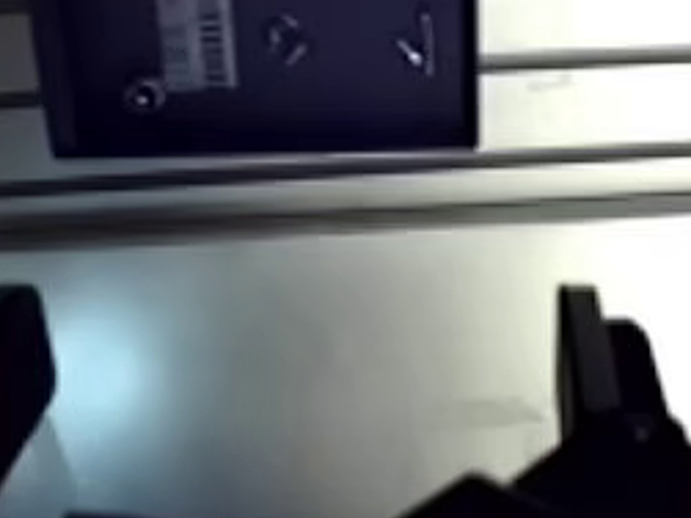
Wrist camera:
<question>how far is the spot at (224,351) from the spot at (392,177) in real life
Measure in m.</question>
<answer>0.136</answer>
<question>how far is the spot at (540,433) from the spot at (48,439) in real life
Measure in m.</question>
<answer>0.293</answer>
<question>how far is the spot at (48,194) from the spot at (34,260) in real life
Measure in m.</question>
<answer>0.037</answer>
<question>Guess how far the spot at (540,433) is from the lens. Measure in m.</question>
<answer>0.581</answer>
<question>what depth is the spot at (48,439) at
Measure in m.</question>
<answer>0.619</answer>
